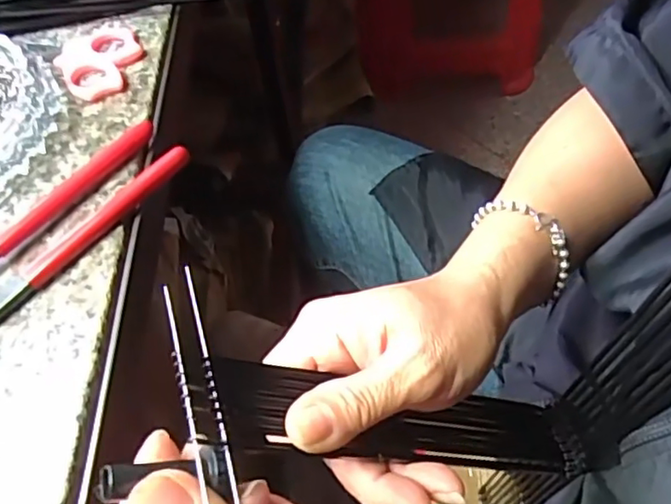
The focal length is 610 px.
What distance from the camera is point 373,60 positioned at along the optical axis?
4.373ft

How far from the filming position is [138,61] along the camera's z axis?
0.398 metres

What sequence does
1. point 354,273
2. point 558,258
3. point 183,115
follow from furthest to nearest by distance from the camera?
1. point 183,115
2. point 354,273
3. point 558,258

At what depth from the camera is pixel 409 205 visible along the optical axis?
495 mm

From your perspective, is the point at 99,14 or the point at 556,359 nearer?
the point at 556,359

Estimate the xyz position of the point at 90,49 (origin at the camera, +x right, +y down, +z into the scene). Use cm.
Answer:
(-16.0, -13.3, 39.9)

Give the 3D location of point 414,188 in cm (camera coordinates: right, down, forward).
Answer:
(6.6, -5.3, 50.4)

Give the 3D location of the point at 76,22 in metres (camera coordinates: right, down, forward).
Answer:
(-0.177, -0.157, 0.417)

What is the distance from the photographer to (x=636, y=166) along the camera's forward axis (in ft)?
0.995

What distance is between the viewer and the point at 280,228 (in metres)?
1.121

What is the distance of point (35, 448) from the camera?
0.281m

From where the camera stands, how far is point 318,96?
1344 mm

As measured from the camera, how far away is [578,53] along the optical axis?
1.075ft

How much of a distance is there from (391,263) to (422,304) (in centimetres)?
27.0

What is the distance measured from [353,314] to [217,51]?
875 millimetres

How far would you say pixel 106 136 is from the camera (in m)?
0.370

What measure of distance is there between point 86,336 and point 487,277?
0.197 meters

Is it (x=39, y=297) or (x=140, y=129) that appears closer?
(x=39, y=297)

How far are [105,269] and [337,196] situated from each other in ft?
0.796

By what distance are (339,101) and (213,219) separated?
443 mm

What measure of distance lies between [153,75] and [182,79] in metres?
0.666

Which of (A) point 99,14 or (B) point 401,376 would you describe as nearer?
(B) point 401,376

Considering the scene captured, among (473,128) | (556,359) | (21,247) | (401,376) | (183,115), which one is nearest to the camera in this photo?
(401,376)
